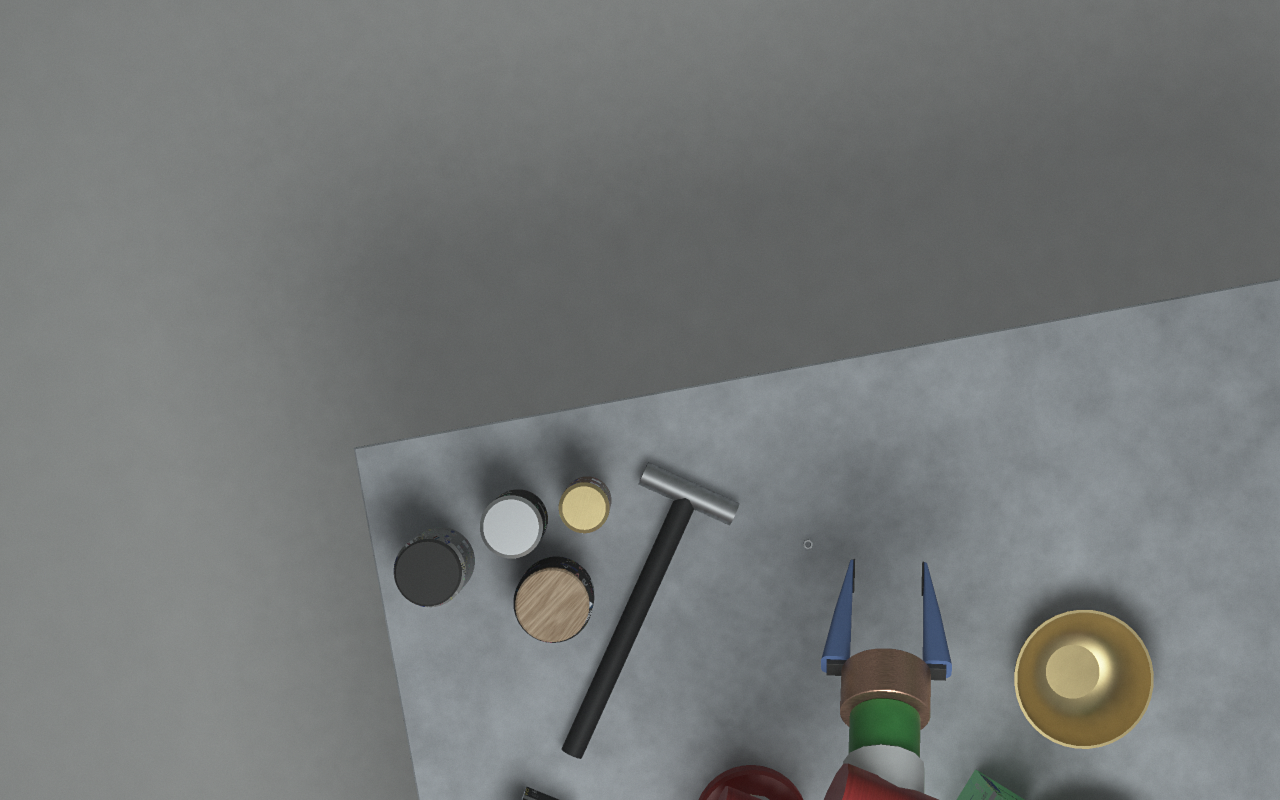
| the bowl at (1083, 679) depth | 2.13 m |
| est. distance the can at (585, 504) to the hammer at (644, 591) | 0.16 m |
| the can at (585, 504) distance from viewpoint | 2.00 m |
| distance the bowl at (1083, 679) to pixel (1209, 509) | 0.23 m |
